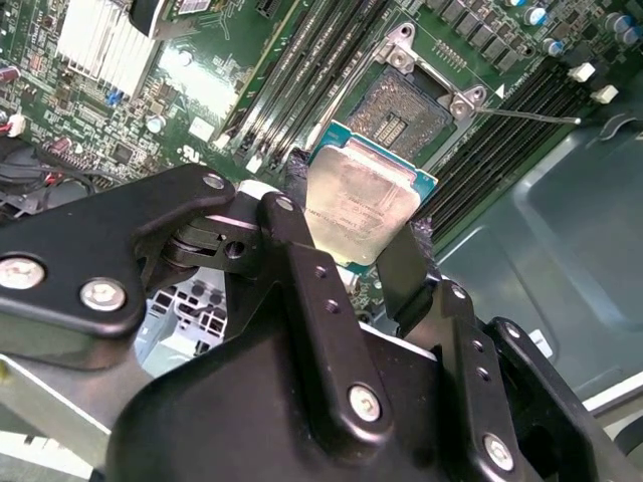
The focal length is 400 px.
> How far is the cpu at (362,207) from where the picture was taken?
5.7 inches
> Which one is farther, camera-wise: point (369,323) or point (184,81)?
Point (369,323)
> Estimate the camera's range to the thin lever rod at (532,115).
9.2 inches
